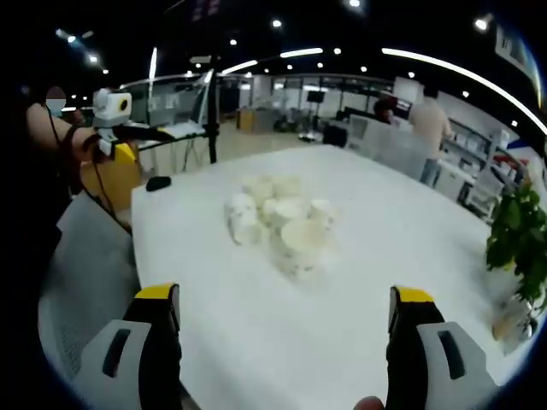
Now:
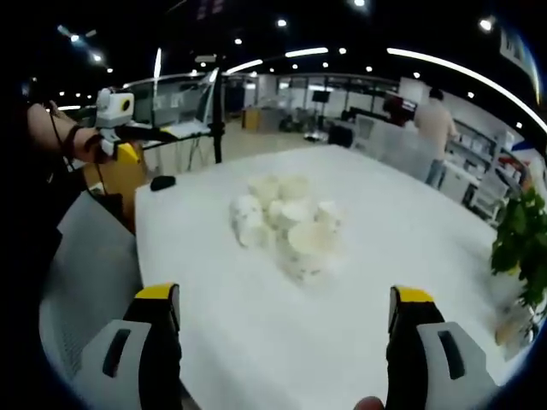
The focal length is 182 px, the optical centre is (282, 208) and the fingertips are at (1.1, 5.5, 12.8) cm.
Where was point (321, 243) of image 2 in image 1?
[314, 240]
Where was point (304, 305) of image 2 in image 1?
[299, 301]
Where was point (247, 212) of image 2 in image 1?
[241, 210]
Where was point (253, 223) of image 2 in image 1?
[247, 221]
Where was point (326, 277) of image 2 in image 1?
[320, 273]
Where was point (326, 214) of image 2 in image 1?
[319, 212]
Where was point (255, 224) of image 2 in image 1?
[250, 222]
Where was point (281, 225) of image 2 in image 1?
[275, 223]
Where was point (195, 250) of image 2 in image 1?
[191, 249]
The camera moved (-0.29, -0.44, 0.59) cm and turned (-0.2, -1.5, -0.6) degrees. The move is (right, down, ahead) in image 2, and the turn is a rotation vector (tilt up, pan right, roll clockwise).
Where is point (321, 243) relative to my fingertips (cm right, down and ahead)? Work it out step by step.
Same point in image 1: (314, 240)
Lens distortion: small
Without the rotation = (314, 240) rotated by (0.2, 1.5, 0.6) degrees = (319, 240)
Disparity in y = 240 − 243 = -3 px, too small to triangulate
Estimated depth ≈ 25.2 cm
Right of the camera ≈ 5.6 cm
Down from the camera ≈ 5.1 cm
From the fingertips = (right, down, depth) − fingertips = (5.6, 5.1, 25.2) − (1.1, 5.5, 12.8) = (4.5, -0.4, 12.4) cm
Would closing now pinch that exact spot? no
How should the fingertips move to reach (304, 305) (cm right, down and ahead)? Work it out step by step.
Same point in image 1: (299, 301)
Lens distortion: too large to triangulate
Estimated depth ≈ 24.9 cm
Right of the camera ≈ 3.4 cm
Down from the camera ≈ 14.9 cm
From the fingertips = (right, down, depth) − fingertips = (3.4, 14.9, 24.9) − (1.1, 5.5, 12.8) = (2.3, 9.4, 12.1) cm
Would closing now pinch that exact spot? no
